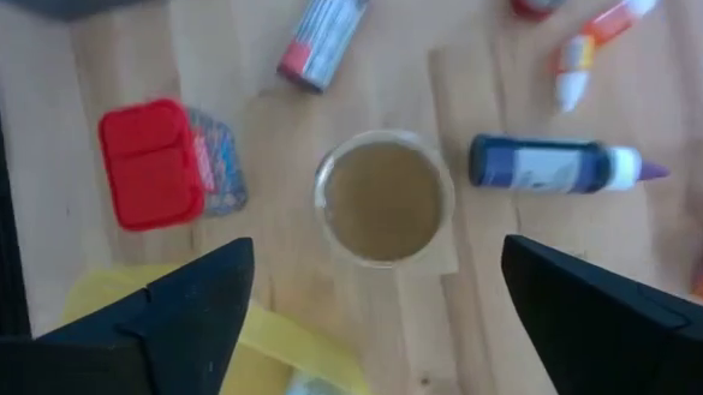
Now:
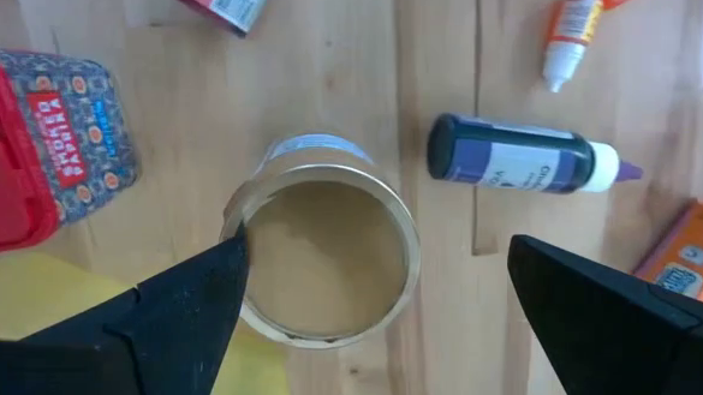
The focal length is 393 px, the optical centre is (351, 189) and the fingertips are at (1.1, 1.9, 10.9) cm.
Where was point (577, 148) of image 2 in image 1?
[594, 151]
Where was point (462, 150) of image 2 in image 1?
[492, 158]
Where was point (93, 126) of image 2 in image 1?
[220, 161]
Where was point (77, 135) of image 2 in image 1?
[212, 164]
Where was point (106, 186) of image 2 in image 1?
[226, 202]
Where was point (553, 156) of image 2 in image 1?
[572, 158]
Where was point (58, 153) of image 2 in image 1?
[203, 170]
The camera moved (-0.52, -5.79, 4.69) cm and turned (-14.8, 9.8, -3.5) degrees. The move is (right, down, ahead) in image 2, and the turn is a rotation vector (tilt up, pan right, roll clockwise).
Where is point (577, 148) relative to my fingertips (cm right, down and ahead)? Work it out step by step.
Same point in image 1: (594, 151)
Lens distortion: small
With the camera's turn undone = (594, 151) rotated by (14.8, -9.8, 3.5) degrees = (524, 64)
Shift in y = 64 - 148 = -84 px
Pixels from centre = 64 - 189 = -125 px
Depth = (focal length * move down - pixels from centre * move ahead) / shift = (393 * (-5.79) - (-125) * 4.69) / (-84) = (-2275.47 - (-586.25)) / (-84) = -1689.22 / (-84) = 20.1 cm
Right of the camera = (x - centre x) * depth / focal length = (577 - 351) * 20.1 / 393 = 11.6 cm
Down from the camera = (y - centre y) * depth / focal length = (148 - 189) * 20.1 / 393 = -2.1 cm
From the fingertips = (right, down, depth) - fingertips = (11.6, -2.1, 20.1) - (1.1, 1.9, 10.9) = (10.5, -4.0, 9.2) cm
Between the fingers? no
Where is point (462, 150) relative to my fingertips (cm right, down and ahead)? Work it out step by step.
Same point in image 1: (492, 158)
Lens distortion: small
With the camera's turn undone = (492, 158) rotated by (14.8, -9.8, 3.5) degrees = (430, 62)
Shift in y = 62 - 150 = -88 px
Pixels from centre = 62 - 189 = -127 px
Depth = (focal length * move down - pixels from centre * move ahead) / shift = (393 * (-5.79) - (-127) * 4.69) / (-88) = (-2275.47 - (-595.63)) / (-88) = -1679.84 / (-88) = 19.1 cm
Right of the camera = (x - centre x) * depth / focal length = (462 - 351) * 19.1 / 393 = 5.4 cm
Down from the camera = (y - centre y) * depth / focal length = (150 - 189) * 19.1 / 393 = -1.9 cm
From the fingertips = (right, down, depth) - fingertips = (5.4, -1.9, 19.1) - (1.1, 1.9, 10.9) = (4.3, -3.8, 8.2) cm
Between the fingers? no
